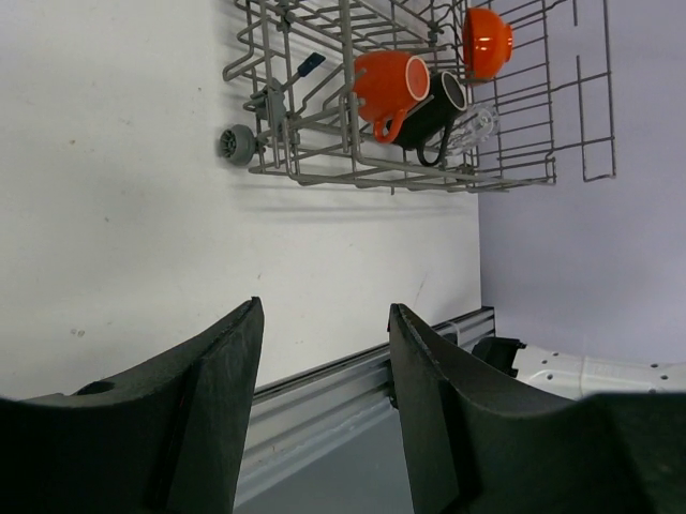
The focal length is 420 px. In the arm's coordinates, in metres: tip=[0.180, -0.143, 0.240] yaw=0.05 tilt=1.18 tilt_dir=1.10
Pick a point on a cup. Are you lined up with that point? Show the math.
Cup: at (388, 89)
Spot straight below the gripper: (83, 292)
Offset right in the picture ≈ 0.190 m
Offset up in the picture ≈ 0.181 m
Picture right, in the arm's axes = (cos(yaw), sin(yaw)) = (cos(0.05), sin(0.05)) = (0.999, 0.050)
Picture up, in the arm's axes = (-sin(yaw), cos(yaw)) = (-0.050, 0.999)
Move = offset right × picture right + offset up × picture up = 0.190 × (0.999, 0.050) + 0.181 × (-0.050, 0.999) = (0.181, 0.190) m
New position = tip + move = (0.180, -0.143) + (0.181, 0.190) = (0.361, 0.047) m
Length of the move = √(0.181² + 0.190²) = 0.262 m
Lined up (within 0.02 m)? 0.262 ≥ 0.02, so no
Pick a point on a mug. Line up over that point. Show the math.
Mug: at (434, 107)
Spot straight below the gripper: (83, 292)
Offset right in the picture ≈ 0.304 m
Offset up in the picture ≈ 0.206 m
Picture right, in the arm's axes = (cos(yaw), sin(yaw)) = (cos(0.05), sin(0.05)) = (0.999, 0.050)
Picture up, in the arm's axes = (-sin(yaw), cos(yaw)) = (-0.050, 0.999)
Move = offset right × picture right + offset up × picture up = 0.304 × (0.999, 0.050) + 0.206 × (-0.050, 0.999) = (0.293, 0.221) m
New position = tip + move = (0.180, -0.143) + (0.293, 0.221) = (0.473, 0.078) m
Length of the move = √(0.293² + 0.221²) = 0.367 m
Already lined up (within 0.02 m)? 0.367 ≥ 0.02, so no
